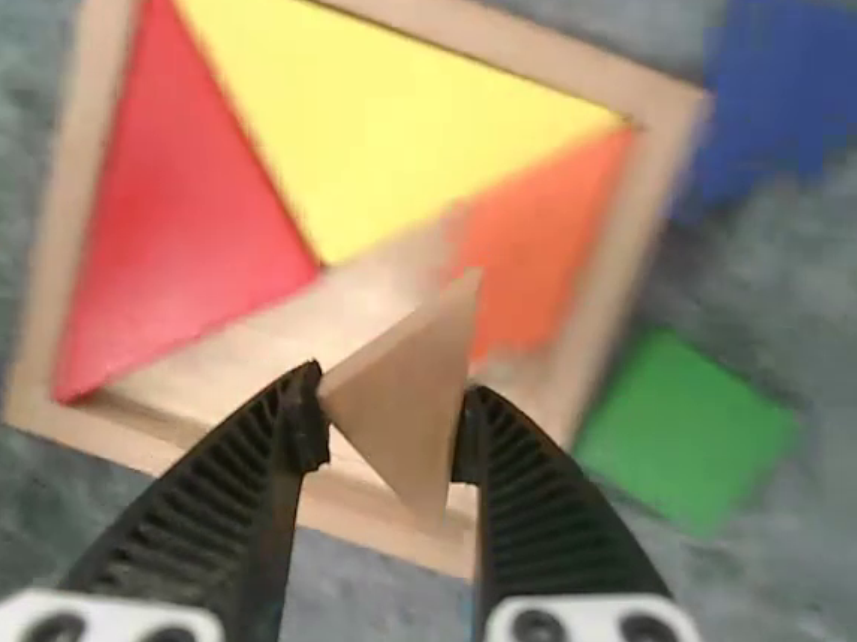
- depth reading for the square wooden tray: 14 cm
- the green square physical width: 4 cm
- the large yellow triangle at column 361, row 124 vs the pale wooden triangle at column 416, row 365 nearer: the pale wooden triangle
